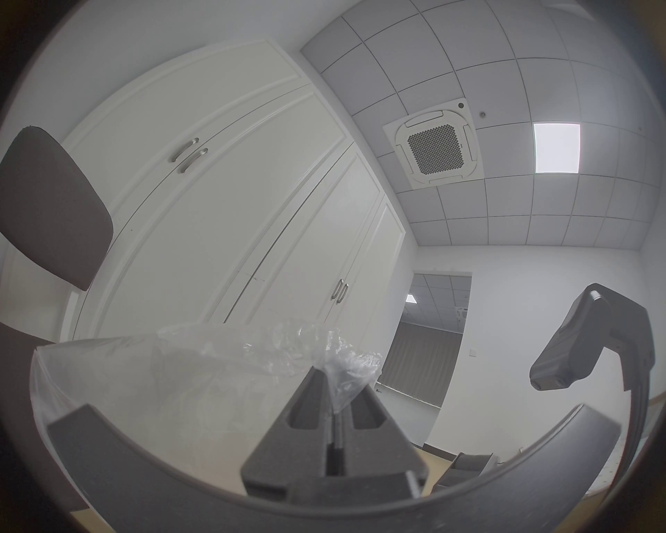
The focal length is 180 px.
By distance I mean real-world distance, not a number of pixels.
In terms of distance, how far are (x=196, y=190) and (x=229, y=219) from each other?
13.1 centimetres

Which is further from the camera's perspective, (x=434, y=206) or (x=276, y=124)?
(x=434, y=206)

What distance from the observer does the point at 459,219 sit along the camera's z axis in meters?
2.019

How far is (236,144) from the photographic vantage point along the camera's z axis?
48.1cm

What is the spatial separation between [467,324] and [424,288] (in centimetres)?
217.1

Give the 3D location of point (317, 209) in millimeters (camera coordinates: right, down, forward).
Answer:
(-63, -248, 741)

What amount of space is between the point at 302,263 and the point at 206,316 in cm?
39.1

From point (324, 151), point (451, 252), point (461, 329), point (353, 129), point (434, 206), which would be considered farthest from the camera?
point (461, 329)

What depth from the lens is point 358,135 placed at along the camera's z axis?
1.750 metres

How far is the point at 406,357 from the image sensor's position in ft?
18.882

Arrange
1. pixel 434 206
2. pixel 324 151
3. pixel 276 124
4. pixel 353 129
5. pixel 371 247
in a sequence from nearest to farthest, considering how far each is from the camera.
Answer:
pixel 276 124 < pixel 324 151 < pixel 371 247 < pixel 353 129 < pixel 434 206

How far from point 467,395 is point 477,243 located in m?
2.010

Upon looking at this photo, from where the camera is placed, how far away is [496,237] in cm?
186.5

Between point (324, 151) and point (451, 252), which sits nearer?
point (324, 151)

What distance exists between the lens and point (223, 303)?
0.500 metres

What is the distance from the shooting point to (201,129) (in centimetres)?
39.3

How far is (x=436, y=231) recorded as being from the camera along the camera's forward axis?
244.4 cm

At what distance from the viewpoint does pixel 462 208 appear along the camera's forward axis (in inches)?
72.98

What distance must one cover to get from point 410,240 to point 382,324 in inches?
55.31

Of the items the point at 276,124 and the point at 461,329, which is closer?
the point at 276,124

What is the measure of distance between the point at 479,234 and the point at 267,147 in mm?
2659

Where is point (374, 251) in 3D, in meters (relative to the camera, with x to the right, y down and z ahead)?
(0.250, -0.093, 1.049)

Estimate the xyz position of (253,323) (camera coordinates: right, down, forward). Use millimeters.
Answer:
(-272, 191, 569)
